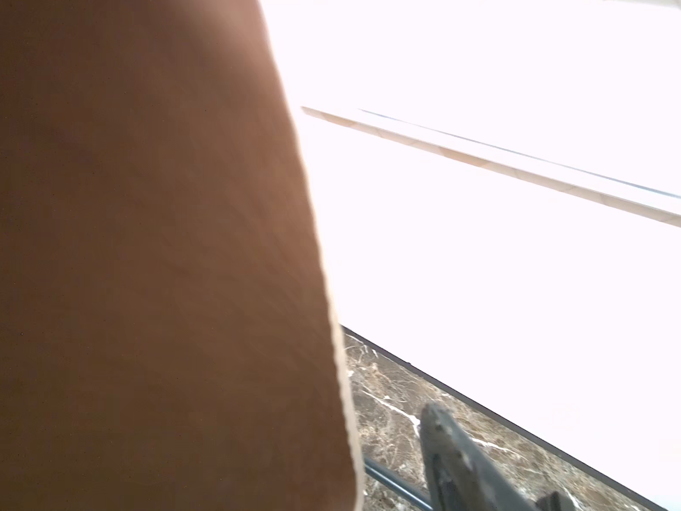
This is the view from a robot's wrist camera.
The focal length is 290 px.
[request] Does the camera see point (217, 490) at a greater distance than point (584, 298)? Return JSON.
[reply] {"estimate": false}
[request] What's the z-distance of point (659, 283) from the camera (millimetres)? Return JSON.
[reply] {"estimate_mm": 420}
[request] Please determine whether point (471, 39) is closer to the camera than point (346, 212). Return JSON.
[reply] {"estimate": true}
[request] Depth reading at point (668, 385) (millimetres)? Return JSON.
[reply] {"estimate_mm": 462}
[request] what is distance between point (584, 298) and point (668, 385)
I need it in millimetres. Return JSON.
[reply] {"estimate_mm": 168}
